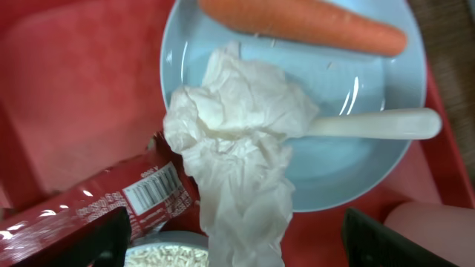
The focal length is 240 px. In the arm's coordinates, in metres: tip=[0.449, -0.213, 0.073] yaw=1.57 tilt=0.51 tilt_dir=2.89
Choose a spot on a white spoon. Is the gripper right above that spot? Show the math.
White spoon: at (410, 123)
Spot straight below the gripper: (232, 210)
Gap right in the image ~ 0.124 m
Gap up in the image ~ 0.044 m
Image right, in the arm's axes = (cos(yaw), sin(yaw)) = (cos(1.57), sin(1.57)) = (0.001, 1.000)
Image up, in the arm's axes = (-sin(yaw), cos(yaw)) = (-1.000, 0.001)
Move = gap right * image right + gap up * image up = 0.124 * (0.001, 1.000) + 0.044 * (-1.000, 0.001) = (-0.044, 0.124) m
Target = tip + move = (0.449, -0.213) + (-0.044, 0.124) = (0.405, -0.089) m
Distance to move = sqrt((-0.044)**2 + 0.124**2) = 0.132 m
Lined up (within 0.02 m)? 0.132 >= 0.02, so no
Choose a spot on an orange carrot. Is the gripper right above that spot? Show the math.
Orange carrot: at (312, 21)
Spot straight below the gripper: (232, 210)
Gap right in the image ~ 0.056 m
Gap up in the image ~ 0.109 m
Image right, in the arm's axes = (cos(yaw), sin(yaw)) = (cos(1.57), sin(1.57)) = (0.001, 1.000)
Image up, in the arm's axes = (-sin(yaw), cos(yaw)) = (-1.000, 0.001)
Move = gap right * image right + gap up * image up = 0.056 * (0.001, 1.000) + 0.109 * (-1.000, 0.001) = (-0.109, 0.056) m
Target = tip + move = (0.449, -0.213) + (-0.109, 0.056) = (0.340, -0.157) m
Distance to move = sqrt((-0.109)**2 + 0.056**2) = 0.123 m
Lined up (within 0.02 m)? 0.123 >= 0.02, so no
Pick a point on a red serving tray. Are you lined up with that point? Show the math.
Red serving tray: at (427, 179)
Spot straight below the gripper: (232, 210)
Gap right in the image ~ 0.170 m
Gap up in the image ~ 0.001 m
Image right, in the arm's axes = (cos(yaw), sin(yaw)) = (cos(1.57), sin(1.57)) = (0.001, 1.000)
Image up, in the arm's axes = (-sin(yaw), cos(yaw)) = (-1.000, 0.001)
Move = gap right * image right + gap up * image up = 0.170 * (0.001, 1.000) + 0.001 * (-1.000, 0.001) = (-0.001, 0.170) m
Target = tip + move = (0.449, -0.213) + (-0.001, 0.170) = (0.448, -0.043) m
Distance to move = sqrt((-0.001)**2 + 0.170**2) = 0.170 m
Lined up (within 0.02 m)? 0.170 >= 0.02, so no
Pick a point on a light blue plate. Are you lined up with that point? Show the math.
Light blue plate: at (355, 82)
Spot straight below the gripper: (232, 210)
Gap right in the image ~ 0.100 m
Gap up in the image ~ 0.076 m
Image right, in the arm's axes = (cos(yaw), sin(yaw)) = (cos(1.57), sin(1.57)) = (0.001, 1.000)
Image up, in the arm's axes = (-sin(yaw), cos(yaw)) = (-1.000, 0.001)
Move = gap right * image right + gap up * image up = 0.100 * (0.001, 1.000) + 0.076 * (-1.000, 0.001) = (-0.076, 0.100) m
Target = tip + move = (0.449, -0.213) + (-0.076, 0.100) = (0.373, -0.113) m
Distance to move = sqrt((-0.076)**2 + 0.100**2) = 0.126 m
Lined up (within 0.02 m)? 0.126 >= 0.02, so no
